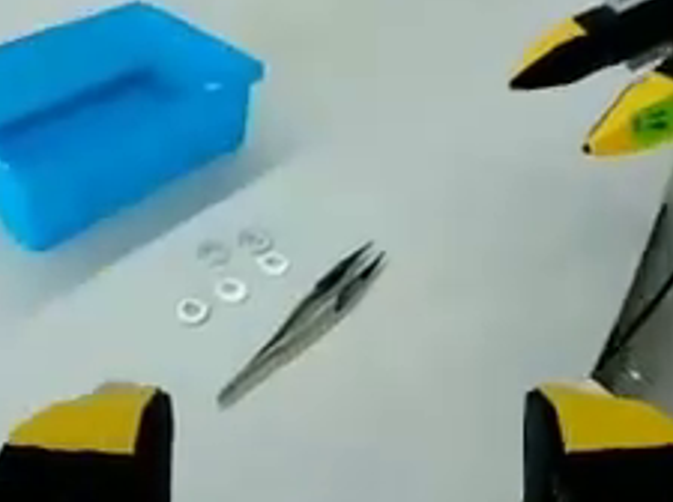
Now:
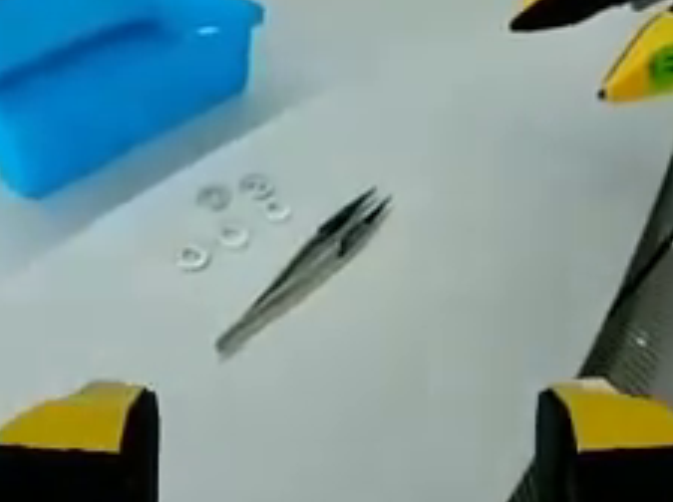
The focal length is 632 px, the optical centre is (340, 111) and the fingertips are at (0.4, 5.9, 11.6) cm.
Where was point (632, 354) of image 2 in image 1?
[624, 384]
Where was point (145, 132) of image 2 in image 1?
[146, 186]
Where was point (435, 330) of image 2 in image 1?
[428, 382]
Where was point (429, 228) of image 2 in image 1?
[422, 283]
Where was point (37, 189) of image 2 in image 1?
[42, 241]
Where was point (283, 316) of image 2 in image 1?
[282, 368]
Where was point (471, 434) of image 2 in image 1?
[461, 482]
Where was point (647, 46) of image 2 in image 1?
[631, 104]
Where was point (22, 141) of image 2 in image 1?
[27, 193]
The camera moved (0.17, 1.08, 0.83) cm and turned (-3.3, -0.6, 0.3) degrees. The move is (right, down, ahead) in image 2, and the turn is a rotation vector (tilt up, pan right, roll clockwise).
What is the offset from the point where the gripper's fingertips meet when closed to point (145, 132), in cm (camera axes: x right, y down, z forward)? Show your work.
Same point in image 1: (146, 186)
Lens distortion: too large to triangulate
Depth by eye ≈ 31.8 cm
Right of the camera ≈ -10.2 cm
Down from the camera ≈ 1.1 cm
Offset = (right, down, depth) − fingertips = (-10.2, 1.1, 31.8) − (0.4, 5.9, 11.6) = (-10.6, -4.8, 20.2) cm
Between the fingers? no
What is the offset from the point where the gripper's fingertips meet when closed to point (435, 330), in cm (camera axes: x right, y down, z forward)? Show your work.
Same point in image 1: (428, 382)
Lens distortion: too large to triangulate
Depth by eye ≈ 25.2 cm
Right of the camera ≈ 4.0 cm
Down from the camera ≈ 9.2 cm
Offset = (right, down, depth) − fingertips = (4.0, 9.2, 25.2) − (0.4, 5.9, 11.6) = (3.6, 3.3, 13.6) cm
Between the fingers? no
